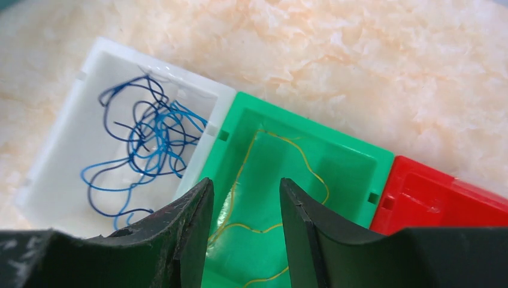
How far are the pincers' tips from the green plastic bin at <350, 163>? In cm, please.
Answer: 9.1 cm
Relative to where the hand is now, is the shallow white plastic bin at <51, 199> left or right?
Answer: left
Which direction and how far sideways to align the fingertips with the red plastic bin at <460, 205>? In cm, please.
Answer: right: 16.5 cm
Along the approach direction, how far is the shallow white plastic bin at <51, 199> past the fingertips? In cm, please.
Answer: 2.1 cm
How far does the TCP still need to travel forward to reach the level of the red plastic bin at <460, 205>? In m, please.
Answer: 0.012 m
